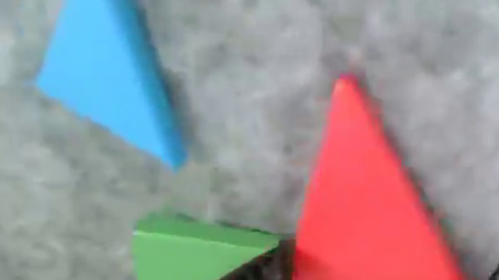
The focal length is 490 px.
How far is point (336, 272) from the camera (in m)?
0.120
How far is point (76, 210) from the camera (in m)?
0.133
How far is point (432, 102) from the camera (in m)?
0.109
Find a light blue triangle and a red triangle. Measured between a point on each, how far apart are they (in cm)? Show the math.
Light blue triangle: pixel (106, 57), depth ≈ 10.5 cm
Red triangle: pixel (368, 239), depth ≈ 11.6 cm
Gap in the image plane ≈ 6.9 cm
Depth gap = 11.6 - 10.5 = 1.1 cm
Straight-line distance = √(gap in the image plane² + depth gap²) = √(6.9² + 1.1²) = 7.0 cm
